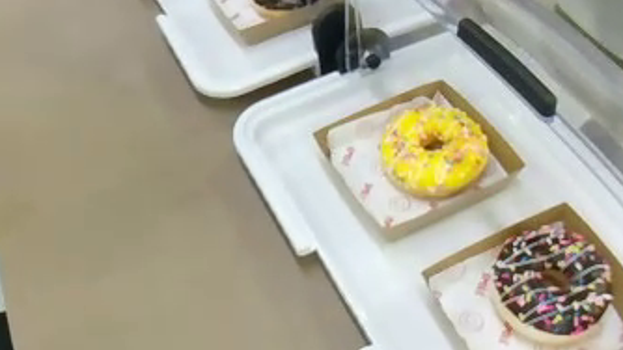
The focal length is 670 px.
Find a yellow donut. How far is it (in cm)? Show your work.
Location: (433, 149)
Edge pixels: (381, 151), (487, 151)
Apparent size = 487 − 381 = 106 px
True size ≈ 9.3 cm
Depth = focal length × true size / apparent size = 670 × 9.3 / 106 = 58.8 cm
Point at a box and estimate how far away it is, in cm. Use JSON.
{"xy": [426, 211], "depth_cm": 55.9}
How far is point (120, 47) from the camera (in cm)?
79.0
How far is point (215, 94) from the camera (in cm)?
67.1
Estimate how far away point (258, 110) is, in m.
0.638
